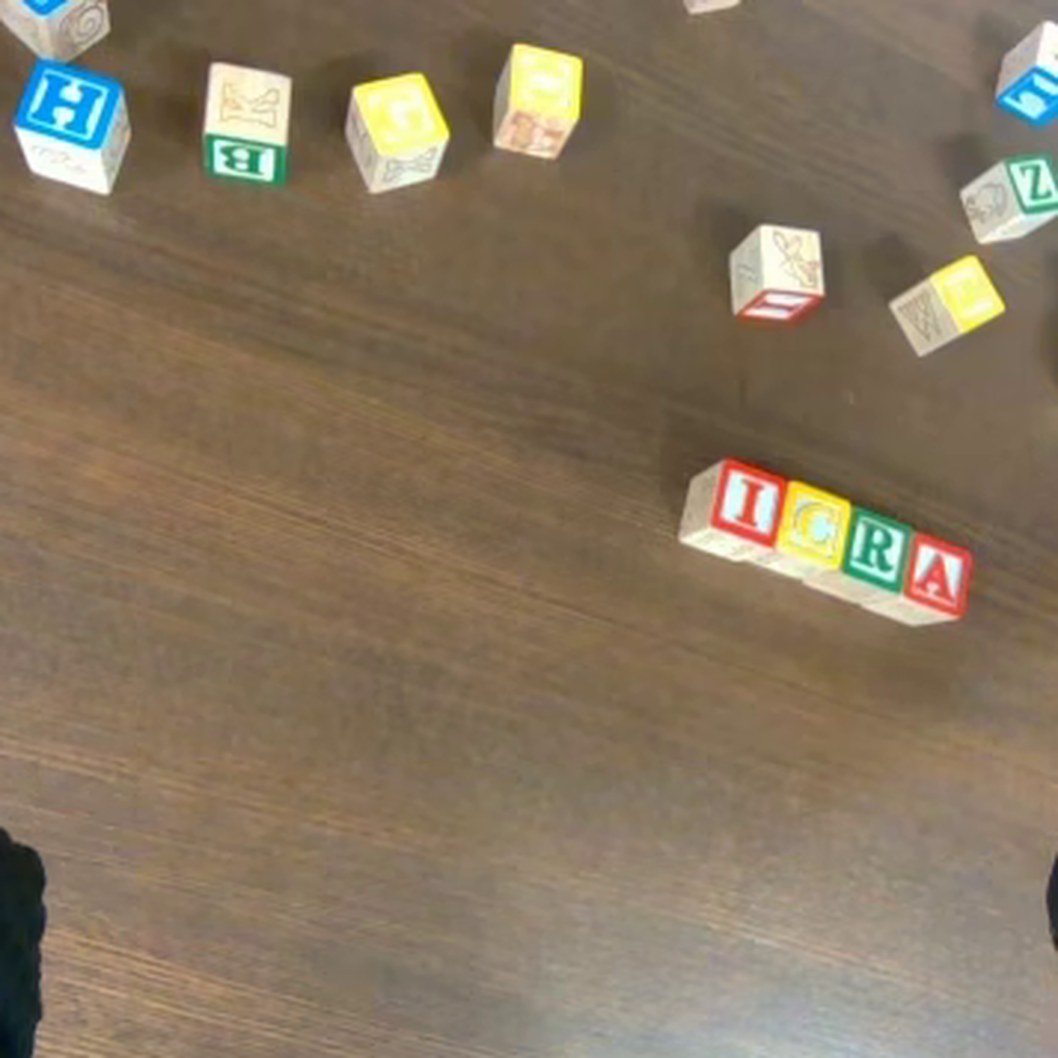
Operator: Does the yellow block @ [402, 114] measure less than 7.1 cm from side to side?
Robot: Yes.
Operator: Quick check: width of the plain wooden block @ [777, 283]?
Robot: 3.8 cm.
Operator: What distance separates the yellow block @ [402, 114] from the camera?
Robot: 38.0 cm.
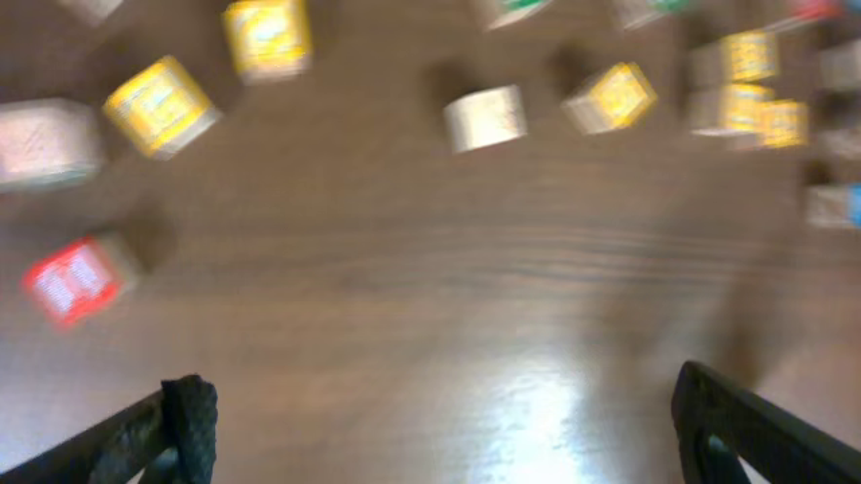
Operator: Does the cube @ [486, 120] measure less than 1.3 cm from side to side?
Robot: No.
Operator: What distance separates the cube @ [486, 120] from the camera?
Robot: 25.9 cm.
